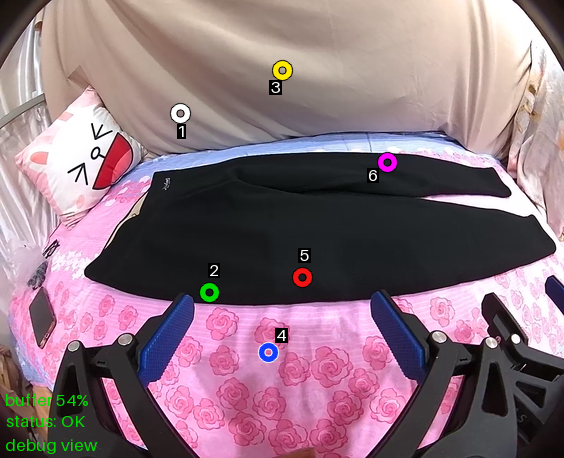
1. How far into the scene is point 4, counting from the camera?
Around 18.0 cm.
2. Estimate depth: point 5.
Around 23.7 cm.
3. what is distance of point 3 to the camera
Around 34.6 cm.
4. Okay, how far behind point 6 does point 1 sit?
Around 7.0 cm.
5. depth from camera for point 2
Around 23.4 cm.
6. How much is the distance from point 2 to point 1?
Around 46.9 cm.
